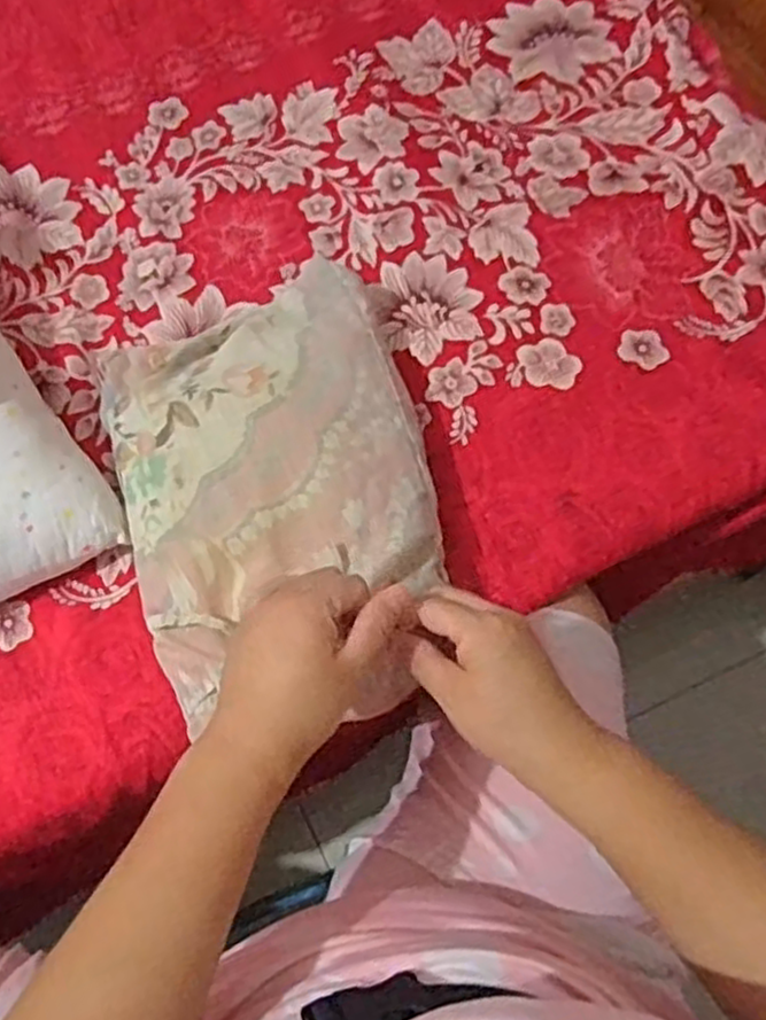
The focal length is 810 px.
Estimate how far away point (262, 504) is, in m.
0.584
